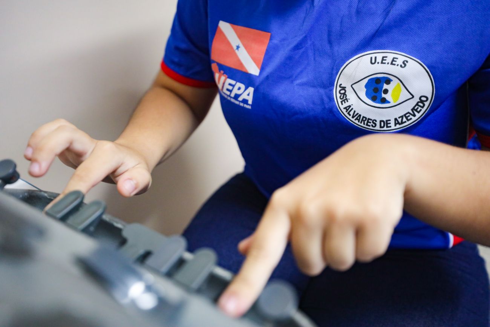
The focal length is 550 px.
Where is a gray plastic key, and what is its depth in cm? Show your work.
Location: (140, 240)
Opposite edges: (124, 243), (167, 238)
Span in pixels = √((167 − 124)² + (243 − 238)²) = 43 px
Physical span ≈ 2.6 cm
Depth = focal length × physical span ÷ span in pixels = 550 × 2.6 ÷ 43 = 33.3 cm
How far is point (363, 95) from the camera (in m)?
0.45
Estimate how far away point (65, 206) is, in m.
0.35
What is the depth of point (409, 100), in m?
0.44
